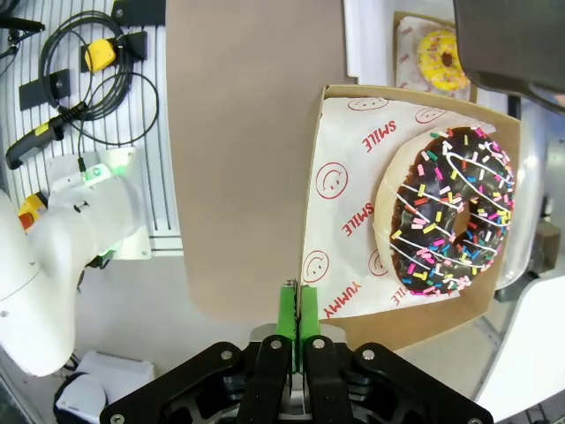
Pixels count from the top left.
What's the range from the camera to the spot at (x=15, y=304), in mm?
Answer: Approximately 259 mm.
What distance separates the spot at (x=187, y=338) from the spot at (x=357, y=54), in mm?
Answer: Approximately 1699 mm.
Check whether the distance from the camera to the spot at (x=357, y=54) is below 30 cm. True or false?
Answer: False.
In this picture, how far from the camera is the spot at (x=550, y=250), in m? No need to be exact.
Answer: Approximately 1.22 m.
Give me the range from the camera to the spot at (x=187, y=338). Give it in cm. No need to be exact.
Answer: Approximately 168 cm.
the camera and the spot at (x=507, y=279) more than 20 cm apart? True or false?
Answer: True.
